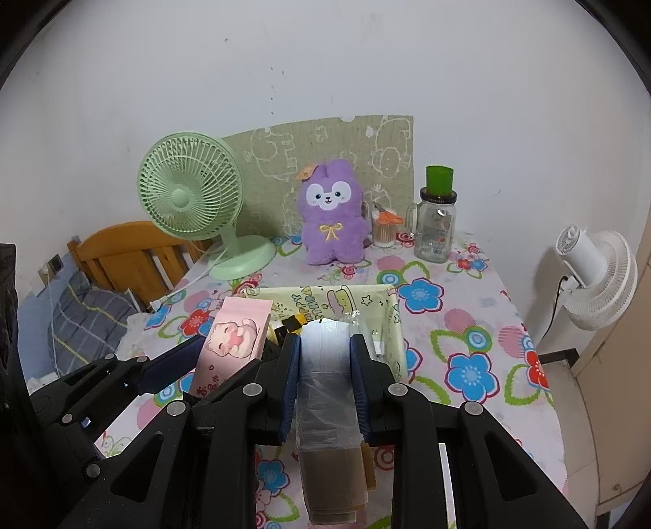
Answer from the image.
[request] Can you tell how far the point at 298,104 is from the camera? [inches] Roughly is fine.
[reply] 17 inches.
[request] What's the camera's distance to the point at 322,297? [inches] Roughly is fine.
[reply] 12 inches.
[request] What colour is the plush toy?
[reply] Purple
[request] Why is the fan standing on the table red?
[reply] The fan standing on the table is light green, not red.
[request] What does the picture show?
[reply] A gripper holds a long plastic-wrapped item over a table with a floral cloth, where a fan, a plush toy, a jar and a basket stand near a white wall.
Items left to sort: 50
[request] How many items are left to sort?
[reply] 50 items
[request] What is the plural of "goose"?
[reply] Geese
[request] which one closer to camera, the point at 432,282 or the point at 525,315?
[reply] The point at 432,282.
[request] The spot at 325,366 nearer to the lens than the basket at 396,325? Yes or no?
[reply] Yes.
